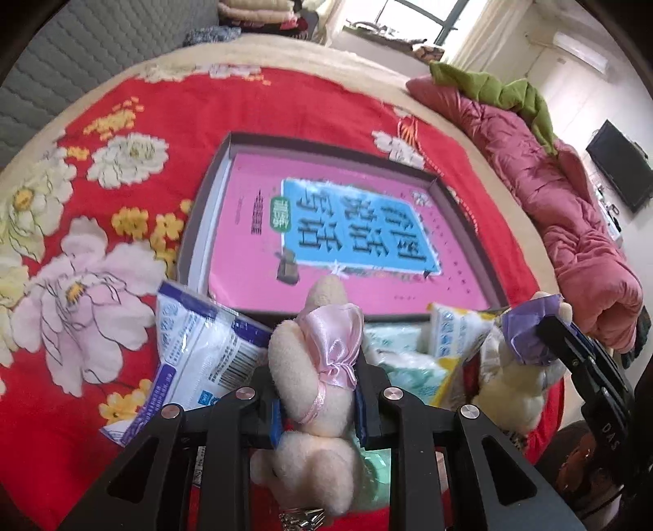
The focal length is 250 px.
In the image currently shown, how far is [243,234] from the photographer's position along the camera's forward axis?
0.206m

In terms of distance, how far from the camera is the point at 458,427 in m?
0.060

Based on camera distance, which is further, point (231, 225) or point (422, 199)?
point (422, 199)

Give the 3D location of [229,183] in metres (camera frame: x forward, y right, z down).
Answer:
(0.237, -0.096, -0.100)

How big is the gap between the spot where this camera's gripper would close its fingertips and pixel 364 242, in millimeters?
139

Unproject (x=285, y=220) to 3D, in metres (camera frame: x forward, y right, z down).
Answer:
(0.230, -0.034, -0.056)

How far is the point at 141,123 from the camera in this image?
0.232 m

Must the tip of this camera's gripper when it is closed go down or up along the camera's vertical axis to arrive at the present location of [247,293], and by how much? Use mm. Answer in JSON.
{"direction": "up", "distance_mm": 25}

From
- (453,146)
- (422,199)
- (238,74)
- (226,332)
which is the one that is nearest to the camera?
(226,332)

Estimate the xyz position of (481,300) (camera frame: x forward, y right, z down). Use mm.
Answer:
(249, 183, 23)

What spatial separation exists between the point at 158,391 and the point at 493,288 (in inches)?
12.42

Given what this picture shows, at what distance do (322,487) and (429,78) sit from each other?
121.3cm

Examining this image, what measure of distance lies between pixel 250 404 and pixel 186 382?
0.180ft

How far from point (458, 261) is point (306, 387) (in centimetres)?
26.9

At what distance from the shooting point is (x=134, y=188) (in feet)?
0.610

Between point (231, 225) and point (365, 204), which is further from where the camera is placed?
point (365, 204)

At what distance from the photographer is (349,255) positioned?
0.745 ft

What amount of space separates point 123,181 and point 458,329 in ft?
1.082

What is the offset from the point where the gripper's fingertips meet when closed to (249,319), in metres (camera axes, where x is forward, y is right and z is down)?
(0.009, -0.041, -0.012)

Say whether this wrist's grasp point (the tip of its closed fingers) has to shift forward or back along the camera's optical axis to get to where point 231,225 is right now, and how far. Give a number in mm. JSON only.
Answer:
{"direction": "forward", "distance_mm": 77}

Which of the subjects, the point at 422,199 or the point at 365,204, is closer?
the point at 365,204

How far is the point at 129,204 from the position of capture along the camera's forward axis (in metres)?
0.176

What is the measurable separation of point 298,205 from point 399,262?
11.6 cm

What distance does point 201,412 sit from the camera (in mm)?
72

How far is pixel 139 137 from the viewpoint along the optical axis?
0.219 m

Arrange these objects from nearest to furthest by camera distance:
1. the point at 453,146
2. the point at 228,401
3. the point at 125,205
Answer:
the point at 228,401
the point at 125,205
the point at 453,146

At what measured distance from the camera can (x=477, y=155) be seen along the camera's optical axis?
65.3cm
